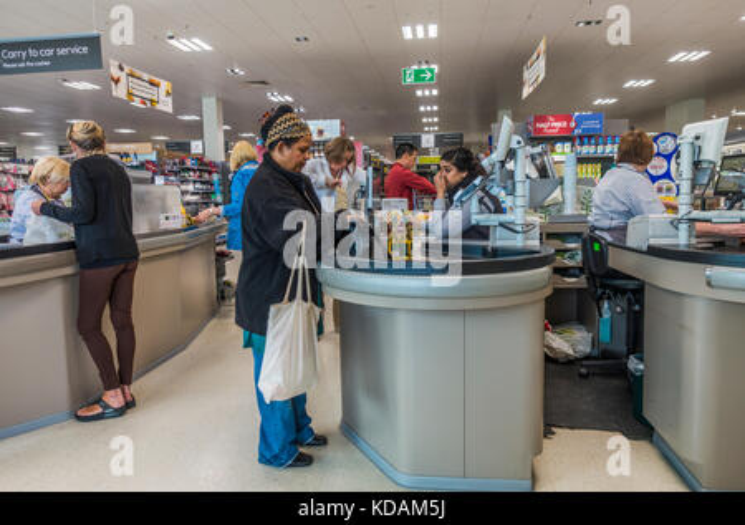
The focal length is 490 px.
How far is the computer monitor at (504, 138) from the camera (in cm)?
246.3
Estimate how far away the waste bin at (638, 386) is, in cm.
268.2
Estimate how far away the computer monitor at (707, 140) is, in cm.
229.9
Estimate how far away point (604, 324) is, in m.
3.439
